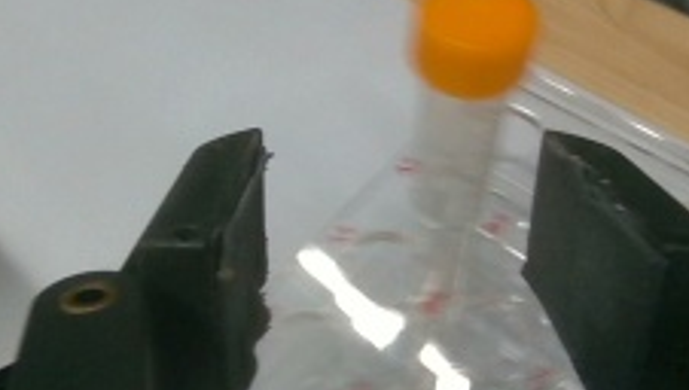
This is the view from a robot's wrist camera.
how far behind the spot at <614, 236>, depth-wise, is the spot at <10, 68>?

by 19.9 centimeters

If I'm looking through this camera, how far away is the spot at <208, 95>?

Roughly 26.6 centimeters.

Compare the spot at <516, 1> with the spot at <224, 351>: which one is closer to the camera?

The closer one is the spot at <224, 351>.

